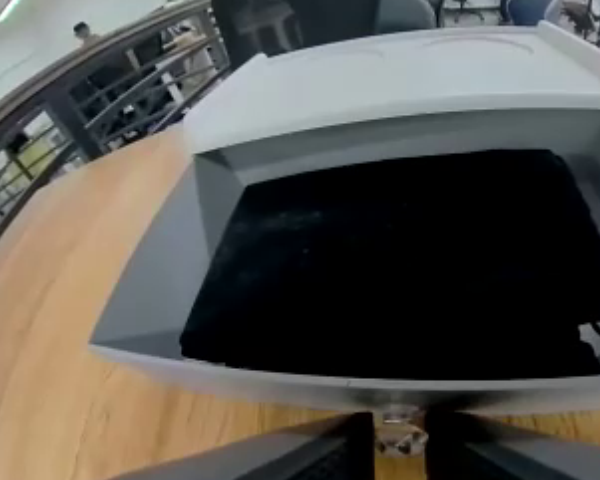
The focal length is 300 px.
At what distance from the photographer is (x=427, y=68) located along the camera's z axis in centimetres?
14.6

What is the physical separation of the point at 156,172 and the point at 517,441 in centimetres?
42.0

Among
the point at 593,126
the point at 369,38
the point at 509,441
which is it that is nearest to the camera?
the point at 509,441

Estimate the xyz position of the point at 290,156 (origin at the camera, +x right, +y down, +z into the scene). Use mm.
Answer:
(-7, -48, 177)

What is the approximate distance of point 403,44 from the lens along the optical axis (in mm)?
189

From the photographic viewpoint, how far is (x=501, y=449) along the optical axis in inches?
2.26

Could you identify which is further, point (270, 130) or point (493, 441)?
point (270, 130)

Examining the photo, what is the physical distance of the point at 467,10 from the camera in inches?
125.99

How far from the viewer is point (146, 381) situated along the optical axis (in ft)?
0.554

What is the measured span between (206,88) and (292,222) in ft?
5.255

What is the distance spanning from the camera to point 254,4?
740 mm

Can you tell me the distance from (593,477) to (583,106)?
150 mm

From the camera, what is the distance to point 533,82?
0.107m

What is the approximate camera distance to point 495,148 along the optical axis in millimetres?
136

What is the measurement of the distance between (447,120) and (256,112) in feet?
0.335

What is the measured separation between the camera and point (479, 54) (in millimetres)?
147

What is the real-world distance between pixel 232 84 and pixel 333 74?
7.4 centimetres

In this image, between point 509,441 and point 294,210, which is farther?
point 294,210

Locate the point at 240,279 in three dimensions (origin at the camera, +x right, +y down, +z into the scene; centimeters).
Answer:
(-2.8, 1.8, 14.2)

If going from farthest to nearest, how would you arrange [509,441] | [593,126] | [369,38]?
[369,38] > [593,126] > [509,441]

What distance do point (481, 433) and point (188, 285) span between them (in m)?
0.152

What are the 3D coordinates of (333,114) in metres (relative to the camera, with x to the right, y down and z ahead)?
(0.014, -0.060, 0.141)

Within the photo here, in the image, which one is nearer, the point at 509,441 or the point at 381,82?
the point at 509,441
